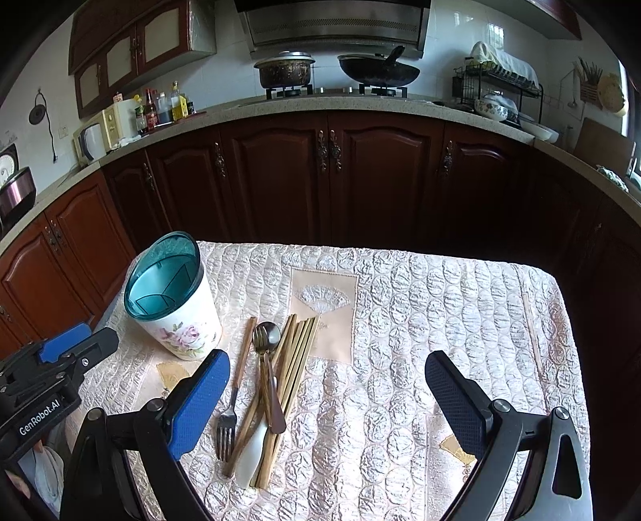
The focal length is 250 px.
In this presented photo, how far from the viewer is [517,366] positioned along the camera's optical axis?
0.259m

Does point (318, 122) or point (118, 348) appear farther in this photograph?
point (318, 122)

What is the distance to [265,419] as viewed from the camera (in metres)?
0.248

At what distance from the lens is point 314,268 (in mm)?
378

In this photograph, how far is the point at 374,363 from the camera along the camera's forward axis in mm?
303

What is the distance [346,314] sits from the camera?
35.3cm

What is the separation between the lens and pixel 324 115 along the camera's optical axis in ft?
2.235

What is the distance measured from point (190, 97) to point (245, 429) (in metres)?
1.691

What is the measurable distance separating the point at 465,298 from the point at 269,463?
0.345 meters

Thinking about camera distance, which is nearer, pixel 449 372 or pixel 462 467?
pixel 449 372

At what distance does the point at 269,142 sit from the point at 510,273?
0.831 m

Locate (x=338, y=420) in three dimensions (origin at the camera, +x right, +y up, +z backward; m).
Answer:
(0.018, -0.152, -0.249)

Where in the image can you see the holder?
[172,297]

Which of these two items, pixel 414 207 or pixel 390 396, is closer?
pixel 390 396

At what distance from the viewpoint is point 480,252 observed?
951mm

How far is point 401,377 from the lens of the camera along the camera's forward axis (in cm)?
28.4

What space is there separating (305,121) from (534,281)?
31.37 inches

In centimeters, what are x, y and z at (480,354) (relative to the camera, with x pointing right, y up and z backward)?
(22.3, -9.8, -28.8)
